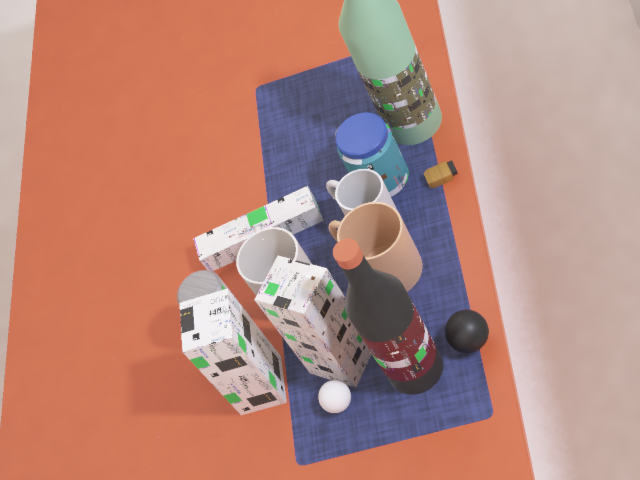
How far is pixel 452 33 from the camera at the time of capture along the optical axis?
8.654ft

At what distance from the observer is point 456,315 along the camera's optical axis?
1.480 meters

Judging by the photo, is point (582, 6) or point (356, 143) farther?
point (582, 6)

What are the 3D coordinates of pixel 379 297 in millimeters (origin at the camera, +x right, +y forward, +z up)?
(69, 1333, -66)

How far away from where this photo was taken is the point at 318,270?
4.580ft

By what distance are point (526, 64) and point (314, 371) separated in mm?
1207

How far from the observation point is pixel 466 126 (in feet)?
8.140

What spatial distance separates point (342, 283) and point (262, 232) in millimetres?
139

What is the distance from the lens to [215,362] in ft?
4.751

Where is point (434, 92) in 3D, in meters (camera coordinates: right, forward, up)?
(0.175, 1.764, 0.225)

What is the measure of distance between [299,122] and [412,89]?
252 mm

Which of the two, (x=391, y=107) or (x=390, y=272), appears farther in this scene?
(x=391, y=107)

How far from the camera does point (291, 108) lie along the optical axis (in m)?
1.843

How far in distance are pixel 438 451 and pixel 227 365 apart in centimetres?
28.6

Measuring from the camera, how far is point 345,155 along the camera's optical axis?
1612mm

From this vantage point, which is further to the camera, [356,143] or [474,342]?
[356,143]

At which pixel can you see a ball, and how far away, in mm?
[334,396], 1491 mm

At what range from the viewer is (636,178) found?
7.458 feet
